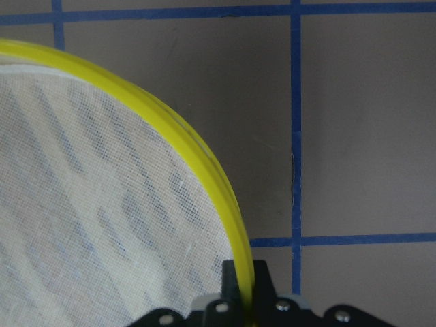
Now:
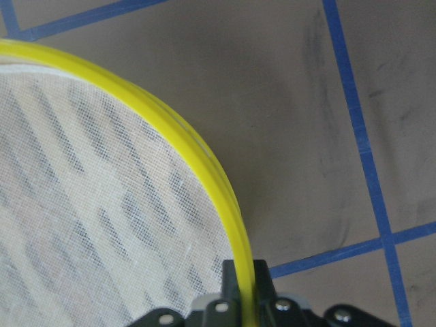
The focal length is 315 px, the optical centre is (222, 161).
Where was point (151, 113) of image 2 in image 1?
moved
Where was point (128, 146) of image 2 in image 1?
moved
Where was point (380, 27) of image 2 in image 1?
hidden
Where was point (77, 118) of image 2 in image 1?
moved
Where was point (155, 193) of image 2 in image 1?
moved
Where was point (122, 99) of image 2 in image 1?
moved
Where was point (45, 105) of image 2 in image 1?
moved
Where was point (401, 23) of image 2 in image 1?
hidden
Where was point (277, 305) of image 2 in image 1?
on the gripper
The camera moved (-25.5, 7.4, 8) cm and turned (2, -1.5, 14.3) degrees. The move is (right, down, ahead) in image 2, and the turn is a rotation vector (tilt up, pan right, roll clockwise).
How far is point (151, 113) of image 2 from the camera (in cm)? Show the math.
Match in image 1: it moved, so can't triangulate
Depth: about 11.6 cm
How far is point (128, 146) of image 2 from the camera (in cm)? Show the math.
Match in image 1: it moved, so can't triangulate
Depth: about 14.9 cm
